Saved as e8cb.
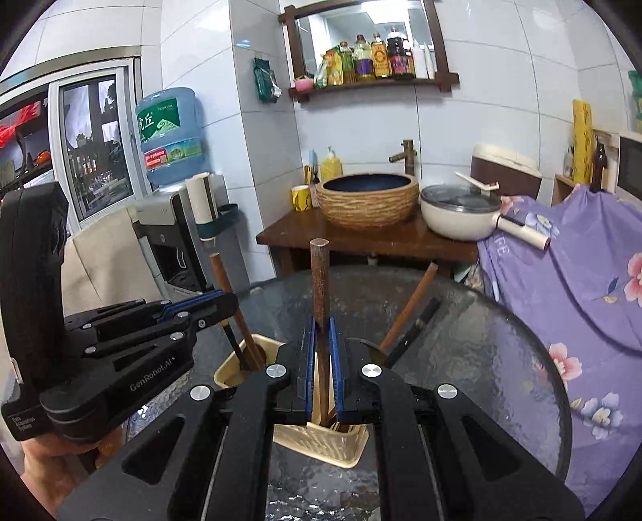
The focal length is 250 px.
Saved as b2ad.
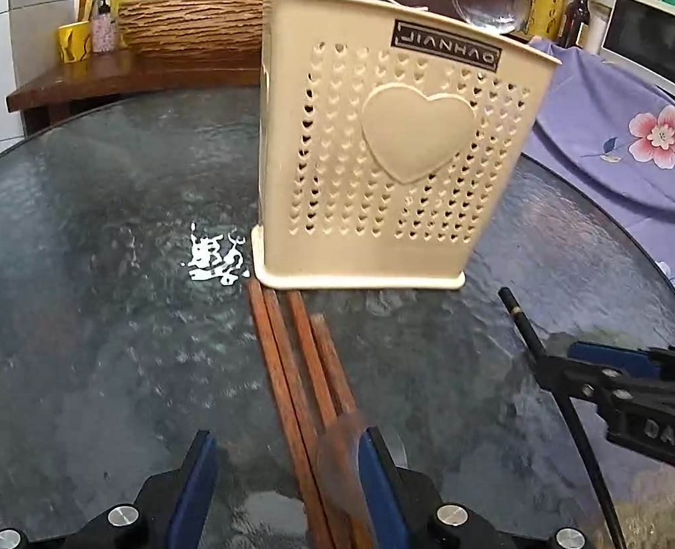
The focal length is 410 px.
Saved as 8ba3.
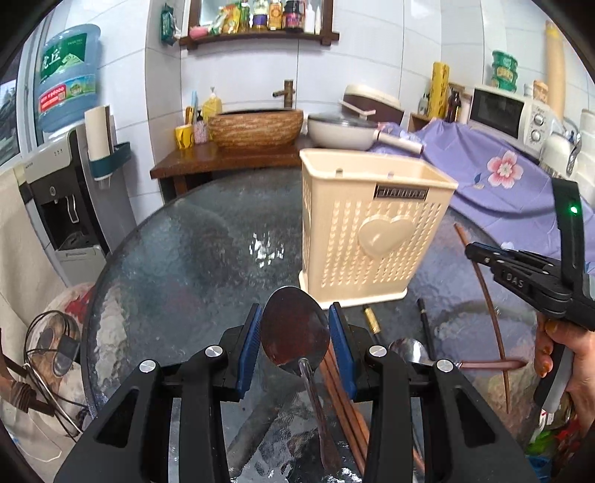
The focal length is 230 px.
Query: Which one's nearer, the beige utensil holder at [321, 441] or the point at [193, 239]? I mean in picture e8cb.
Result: beige utensil holder at [321, 441]
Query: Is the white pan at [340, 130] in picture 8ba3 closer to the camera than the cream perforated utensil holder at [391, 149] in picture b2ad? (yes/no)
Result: no
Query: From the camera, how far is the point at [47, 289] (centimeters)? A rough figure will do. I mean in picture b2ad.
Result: 20
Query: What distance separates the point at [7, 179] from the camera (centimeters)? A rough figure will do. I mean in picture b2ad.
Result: 29
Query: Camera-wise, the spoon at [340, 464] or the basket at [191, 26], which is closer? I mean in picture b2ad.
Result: spoon
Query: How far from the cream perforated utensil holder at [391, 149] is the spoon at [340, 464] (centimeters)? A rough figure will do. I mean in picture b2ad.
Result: 14
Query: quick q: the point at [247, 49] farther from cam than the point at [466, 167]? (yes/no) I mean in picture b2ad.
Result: yes
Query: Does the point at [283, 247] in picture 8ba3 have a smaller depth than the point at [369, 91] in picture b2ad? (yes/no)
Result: no
